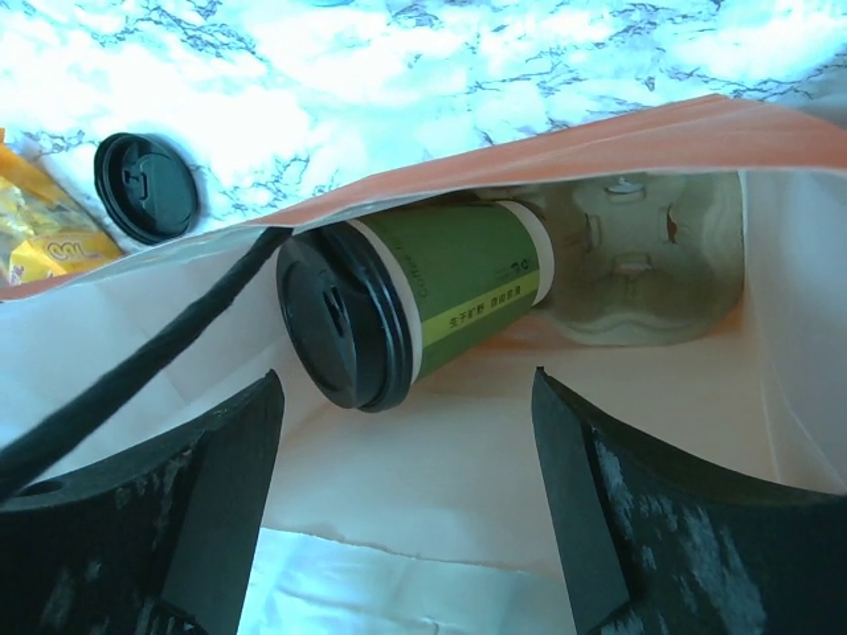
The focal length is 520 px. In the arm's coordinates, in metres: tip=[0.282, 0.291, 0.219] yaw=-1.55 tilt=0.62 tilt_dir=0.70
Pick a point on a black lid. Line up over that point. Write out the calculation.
Black lid: pixel (146, 185)
Going straight down, the gripper lands at: (505, 281)
Offset right in the picture ~ -0.330 m
Offset up in the picture ~ 0.013 m
Picture right, in the arm's axes = (cos(yaw), sin(yaw)) = (cos(-1.55), sin(-1.55)) = (0.021, -1.000)
Picture up, in the arm's axes = (-sin(yaw), cos(yaw)) = (1.000, 0.021)
Move = offset right * picture right + offset up * picture up = -0.330 * (0.021, -1.000) + 0.013 * (1.000, 0.021) = (0.006, 0.330) m
Target = tip + move = (0.282, 0.291) + (0.006, 0.330) = (0.288, 0.621) m
Distance to move = sqrt(0.006**2 + 0.330**2) = 0.330 m
Lined up already (within 0.02 m)? 0.330 >= 0.02, so no
